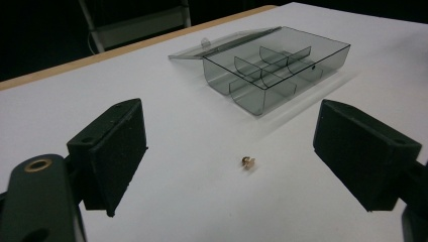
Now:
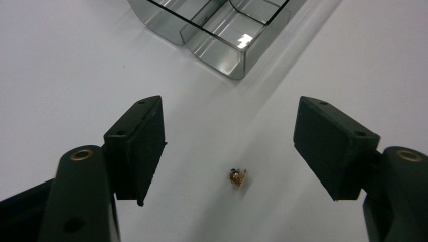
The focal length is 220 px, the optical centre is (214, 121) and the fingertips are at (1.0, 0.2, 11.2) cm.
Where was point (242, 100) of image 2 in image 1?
[259, 127]
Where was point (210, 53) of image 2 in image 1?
[244, 99]
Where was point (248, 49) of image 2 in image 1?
[268, 89]
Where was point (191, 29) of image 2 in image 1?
[239, 83]
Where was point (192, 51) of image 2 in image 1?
[233, 98]
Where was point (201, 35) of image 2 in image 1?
[244, 89]
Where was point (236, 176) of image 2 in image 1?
[247, 160]
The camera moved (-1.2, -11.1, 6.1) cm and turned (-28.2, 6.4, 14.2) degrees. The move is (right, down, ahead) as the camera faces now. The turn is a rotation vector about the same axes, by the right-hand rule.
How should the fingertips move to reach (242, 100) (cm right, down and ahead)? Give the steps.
In image 1: (259, 127)
Lens distortion: small
With the camera's turn undone = (259, 127) rotated by (28.2, -6.4, -14.2) degrees = (223, 3)
Disparity in y = 3 - 100 = -97 px
Pixels from centre = 3 - 121 = -118 px
Depth = (focal length * move down - pixels from centre * move ahead) / disparity = (220 * (-11.1) - (-118) * 6.1) / (-97) = (-2442 - (-719.8)) / (-97) = -1722.2 / (-97) = 17.8 cm
Right of the camera = (x - centre x) * depth / focal length = (242 - 214) * 17.8 / 220 = 2.3 cm
Down from the camera = (y - centre y) * depth / focal length = (100 - 121) * 17.8 / 220 = -1.7 cm
Offset = (right, down, depth) - fingertips = (2.3, -1.7, 17.8) - (1.0, 0.2, 11.2) = (1.3, -1.9, 6.6) cm
Between the fingers? no
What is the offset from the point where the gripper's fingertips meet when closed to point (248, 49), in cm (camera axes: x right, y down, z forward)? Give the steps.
In image 1: (268, 89)
Lens distortion: small
With the camera's turn undone = (268, 89) rotated by (28.2, -6.4, -14.2) degrees = (225, -52)
Disparity in y = -52 - 49 = -101 px
Pixels from centre = -52 - 121 = -173 px
Depth = (focal length * move down - pixels from centre * move ahead) / disparity = (220 * (-11.1) - (-173) * 6.1) / (-101) = (-2442 - (-1055.3)) / (-101) = -1386.7 / (-101) = 13.7 cm
Right of the camera = (x - centre x) * depth / focal length = (248 - 214) * 13.7 / 220 = 2.1 cm
Down from the camera = (y - centre y) * depth / focal length = (49 - 121) * 13.7 / 220 = -4.5 cm
Offset = (right, down, depth) - fingertips = (2.1, -4.5, 13.7) - (1.0, 0.2, 11.2) = (1.1, -4.7, 2.5) cm
Between the fingers? no
